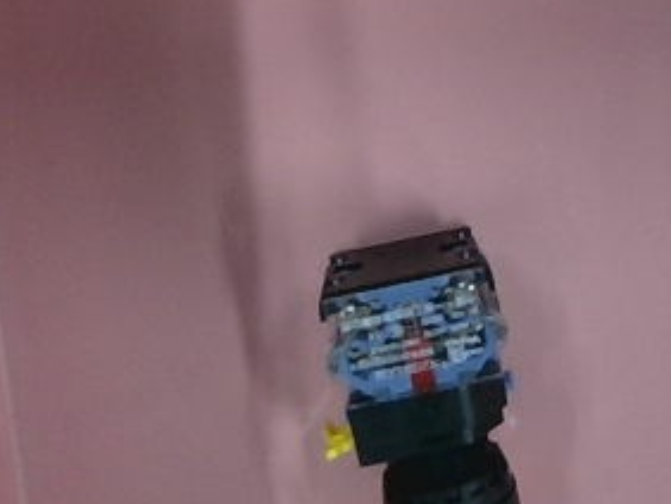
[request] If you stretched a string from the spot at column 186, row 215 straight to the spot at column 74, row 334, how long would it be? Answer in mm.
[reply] 36 millimetres
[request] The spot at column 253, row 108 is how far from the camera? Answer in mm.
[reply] 233 millimetres
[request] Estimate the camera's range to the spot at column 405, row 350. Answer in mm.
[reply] 220 millimetres
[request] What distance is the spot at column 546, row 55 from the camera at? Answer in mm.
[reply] 229 millimetres
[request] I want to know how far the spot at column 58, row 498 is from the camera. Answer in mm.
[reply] 262 millimetres
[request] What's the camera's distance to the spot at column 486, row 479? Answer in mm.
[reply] 229 millimetres
